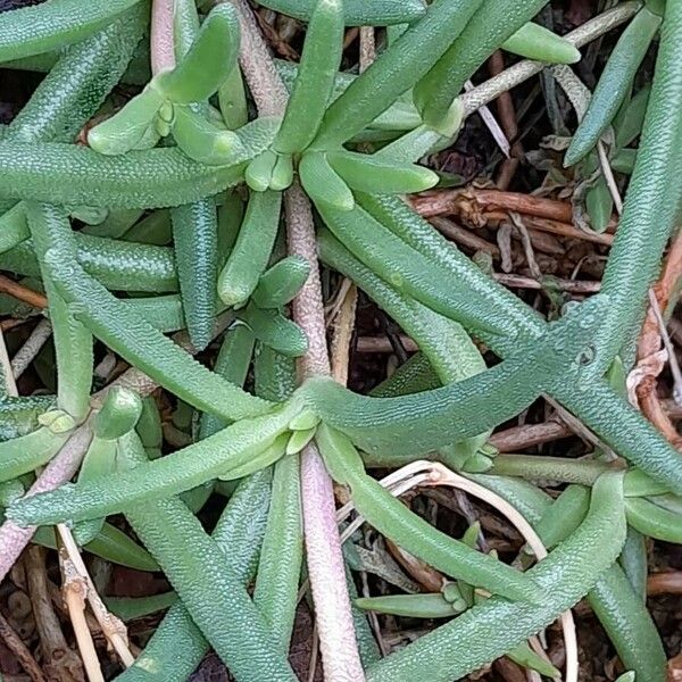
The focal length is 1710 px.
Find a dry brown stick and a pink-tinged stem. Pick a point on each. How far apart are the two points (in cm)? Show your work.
Dry brown stick: pixel (500, 217), depth ≈ 26.8 cm
Pink-tinged stem: pixel (312, 284), depth ≈ 23.8 cm
Gap across the image ≈ 3.1 cm
Depth gap = 26.8 − 23.8 = 3.0 cm
Distance = √(gap across the image² + depth gap²) = √(3.1² + 3.0²) = 4.3 cm
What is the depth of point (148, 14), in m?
0.238
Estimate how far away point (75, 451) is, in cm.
23.0
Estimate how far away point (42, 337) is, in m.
0.253
